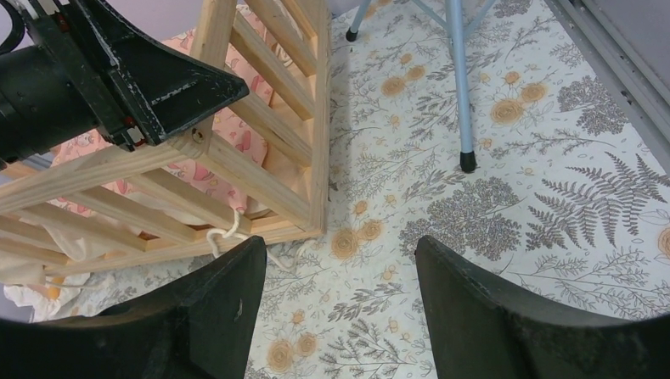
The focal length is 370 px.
The surface at 276,83 and the surface at 126,292 sit about 50.5cm from each other.
The surface at 42,242 has a depth from the camera of 48.4cm.
Looking through the camera, the surface at 90,102 is about 21.9cm away.
